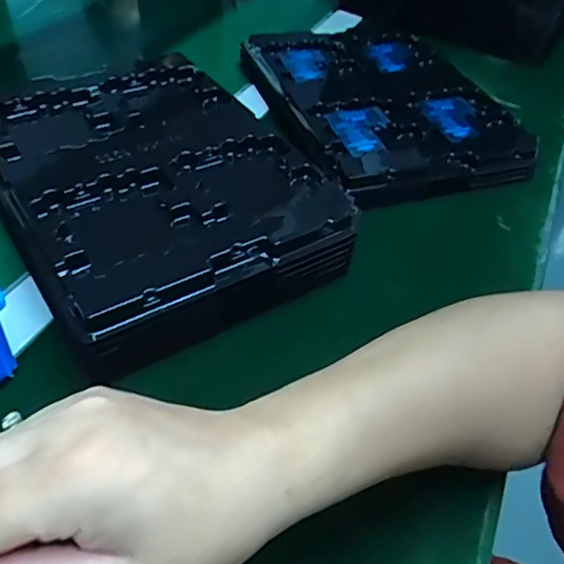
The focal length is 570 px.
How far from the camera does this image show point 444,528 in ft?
0.984

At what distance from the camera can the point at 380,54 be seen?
0.658 meters

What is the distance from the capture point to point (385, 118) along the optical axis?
54.0cm

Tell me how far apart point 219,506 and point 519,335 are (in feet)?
0.576

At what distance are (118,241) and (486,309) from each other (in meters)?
0.235

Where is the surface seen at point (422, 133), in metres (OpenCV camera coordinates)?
(0.130, -0.137, 0.523)

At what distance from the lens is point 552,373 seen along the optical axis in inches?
10.68

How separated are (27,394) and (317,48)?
0.505 m

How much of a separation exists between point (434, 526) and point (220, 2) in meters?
1.188

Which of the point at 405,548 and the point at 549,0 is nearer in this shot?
the point at 405,548

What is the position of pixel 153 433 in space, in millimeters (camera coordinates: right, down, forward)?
(-42, 49, 184)

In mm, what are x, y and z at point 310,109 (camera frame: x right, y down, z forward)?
(28, -169, 554)

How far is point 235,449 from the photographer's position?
198mm

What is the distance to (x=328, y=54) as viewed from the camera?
2.162ft

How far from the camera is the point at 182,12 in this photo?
123.7cm

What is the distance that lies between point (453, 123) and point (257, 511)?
0.468 m

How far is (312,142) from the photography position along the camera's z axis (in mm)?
518

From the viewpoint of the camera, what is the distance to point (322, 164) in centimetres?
50.1

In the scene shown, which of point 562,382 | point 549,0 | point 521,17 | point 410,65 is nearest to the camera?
point 562,382

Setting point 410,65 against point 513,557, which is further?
point 410,65

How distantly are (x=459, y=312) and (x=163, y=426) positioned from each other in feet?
0.591

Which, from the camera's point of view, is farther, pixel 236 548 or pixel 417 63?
pixel 417 63

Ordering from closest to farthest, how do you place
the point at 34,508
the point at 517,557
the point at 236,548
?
the point at 34,508, the point at 236,548, the point at 517,557
